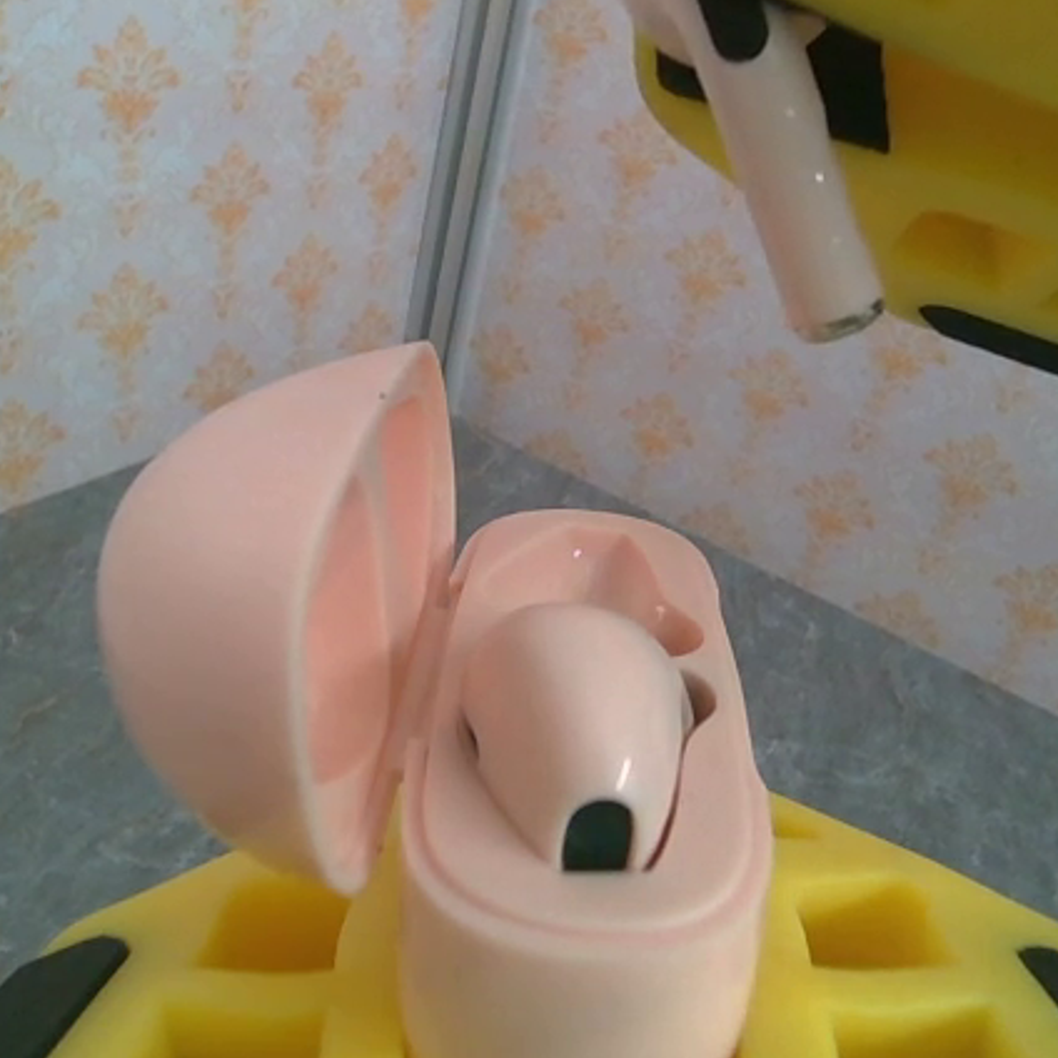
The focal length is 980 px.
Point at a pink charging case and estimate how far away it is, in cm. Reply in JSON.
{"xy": [293, 620], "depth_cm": 5.5}
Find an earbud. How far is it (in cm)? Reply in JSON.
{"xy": [575, 699], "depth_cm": 5.3}
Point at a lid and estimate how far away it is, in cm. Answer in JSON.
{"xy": [275, 557], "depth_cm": 5.6}
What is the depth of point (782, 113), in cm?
5.4
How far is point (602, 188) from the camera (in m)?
0.689
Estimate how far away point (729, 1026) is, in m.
0.053
